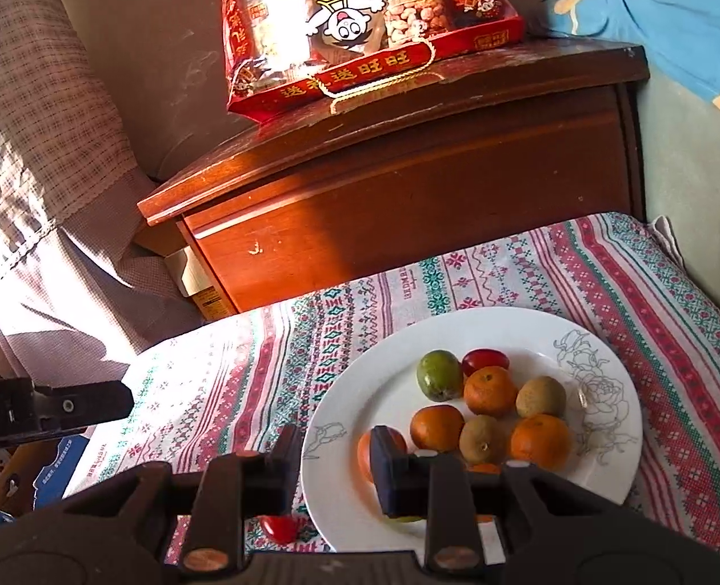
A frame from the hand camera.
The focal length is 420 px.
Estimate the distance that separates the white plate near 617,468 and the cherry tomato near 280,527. 7.4 inches
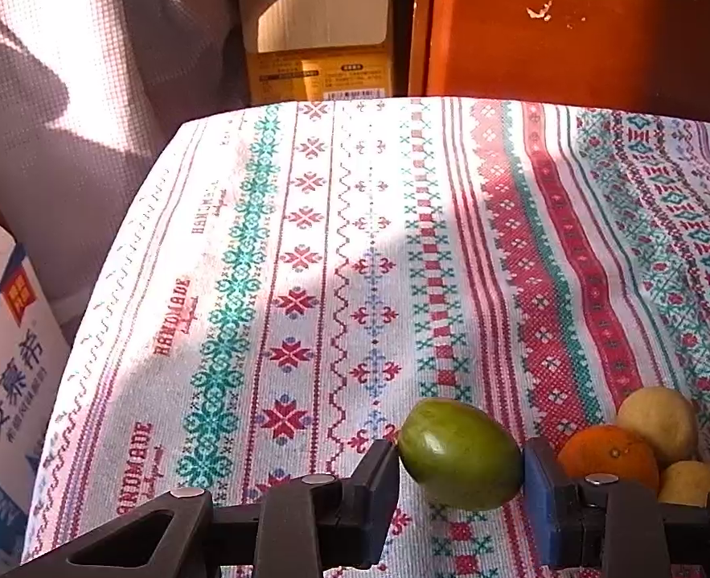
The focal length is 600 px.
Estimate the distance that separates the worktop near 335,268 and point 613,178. 6.5 inches
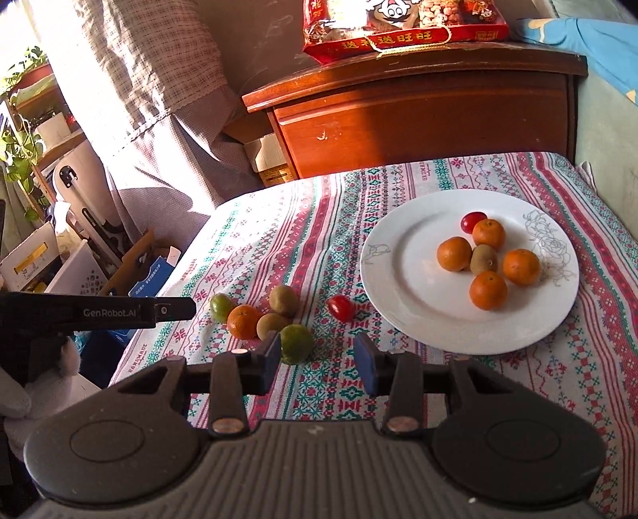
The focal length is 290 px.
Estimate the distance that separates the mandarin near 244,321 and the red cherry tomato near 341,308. 3.4 inches
